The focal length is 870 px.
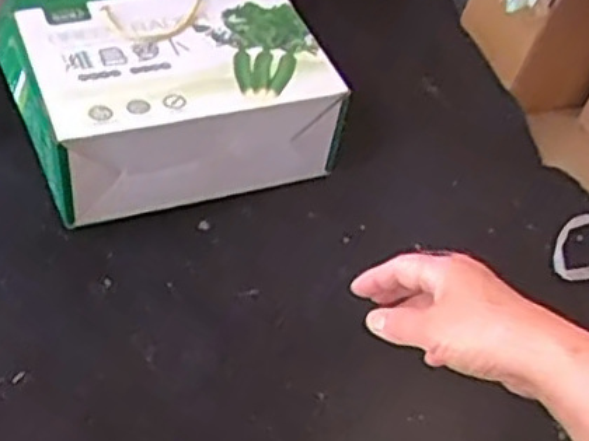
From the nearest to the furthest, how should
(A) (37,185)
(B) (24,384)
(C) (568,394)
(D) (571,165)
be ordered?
1. (C) (568,394)
2. (B) (24,384)
3. (A) (37,185)
4. (D) (571,165)

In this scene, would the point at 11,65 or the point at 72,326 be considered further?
the point at 11,65

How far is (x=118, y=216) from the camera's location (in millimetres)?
1065

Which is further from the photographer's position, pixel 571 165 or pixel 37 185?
pixel 571 165

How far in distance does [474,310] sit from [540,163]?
0.777m

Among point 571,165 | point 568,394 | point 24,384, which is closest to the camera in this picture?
point 568,394

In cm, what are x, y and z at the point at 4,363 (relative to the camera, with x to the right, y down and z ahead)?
(-32.2, 15.9, 95.0)

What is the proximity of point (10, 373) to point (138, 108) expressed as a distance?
0.330 metres

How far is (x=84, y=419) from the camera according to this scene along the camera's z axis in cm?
93.0

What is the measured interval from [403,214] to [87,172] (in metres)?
0.405

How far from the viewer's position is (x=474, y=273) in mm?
511

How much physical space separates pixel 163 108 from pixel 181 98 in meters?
0.025

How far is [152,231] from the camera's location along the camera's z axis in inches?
42.26

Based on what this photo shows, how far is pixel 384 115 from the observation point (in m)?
1.137

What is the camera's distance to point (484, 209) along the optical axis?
1125mm

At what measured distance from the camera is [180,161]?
1.051 metres

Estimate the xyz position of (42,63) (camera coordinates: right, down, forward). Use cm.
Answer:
(-30.1, -18.8, 103.8)

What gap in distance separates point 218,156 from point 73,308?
25.3 cm

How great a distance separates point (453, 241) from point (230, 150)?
1.055ft

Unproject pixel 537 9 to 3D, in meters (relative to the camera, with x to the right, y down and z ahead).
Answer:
(0.311, -0.271, 1.145)

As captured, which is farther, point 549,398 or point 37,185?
point 37,185

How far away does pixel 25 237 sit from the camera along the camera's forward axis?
1.041m

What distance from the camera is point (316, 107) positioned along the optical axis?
1.066 meters
